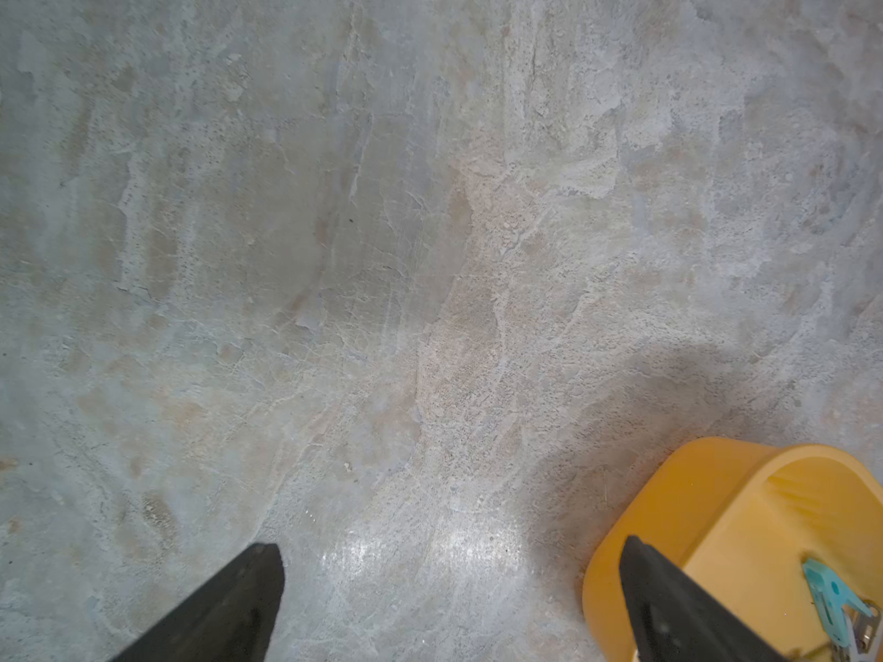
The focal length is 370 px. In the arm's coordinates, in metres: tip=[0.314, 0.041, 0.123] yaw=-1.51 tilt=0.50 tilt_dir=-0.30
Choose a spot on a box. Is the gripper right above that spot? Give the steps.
Box: at (682, 504)
Going straight down, the gripper lands at: (417, 442)
Offset right in the picture ~ 0.129 m
Offset up in the picture ~ -0.025 m
Picture right, in the arm's axes = (cos(yaw), sin(yaw)) = (cos(-1.51), sin(-1.51)) = (0.061, -0.998)
Picture up, in the arm's axes = (-sin(yaw), cos(yaw)) = (0.998, 0.061)
Move = offset right * picture right + offset up * picture up = 0.129 * (0.061, -0.998) + (-0.025) * (0.998, 0.061) = (-0.017, -0.130) m
Target = tip + move = (0.314, 0.041) + (-0.017, -0.130) = (0.297, -0.089) m
Length of the move = sqrt((-0.017)**2 + (-0.130)**2) = 0.131 m
Lined up (within 0.02 m)? 0.131 >= 0.02, so no
